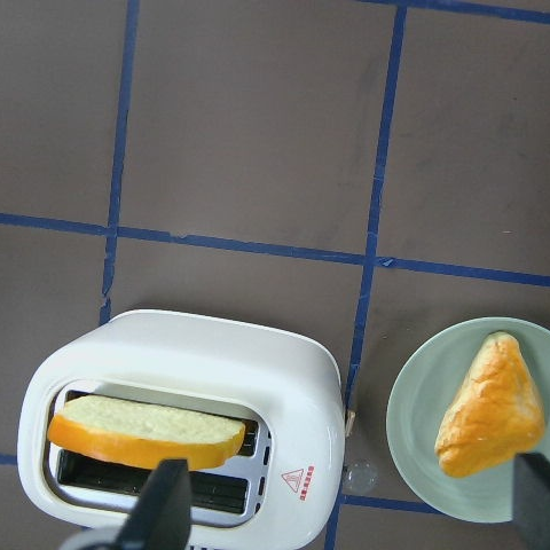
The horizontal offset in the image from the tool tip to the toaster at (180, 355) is ten centimetres left.
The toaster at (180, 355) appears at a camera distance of thirty-seven centimetres.
